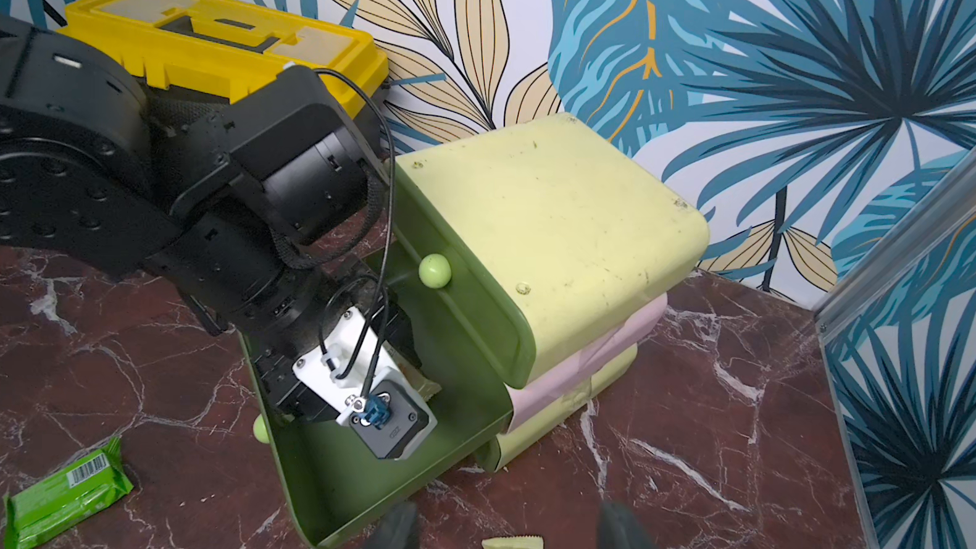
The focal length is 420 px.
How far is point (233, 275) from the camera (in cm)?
22.1
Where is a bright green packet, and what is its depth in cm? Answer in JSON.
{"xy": [86, 485], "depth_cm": 33.4}
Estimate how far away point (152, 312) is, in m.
0.459
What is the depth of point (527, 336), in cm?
24.9
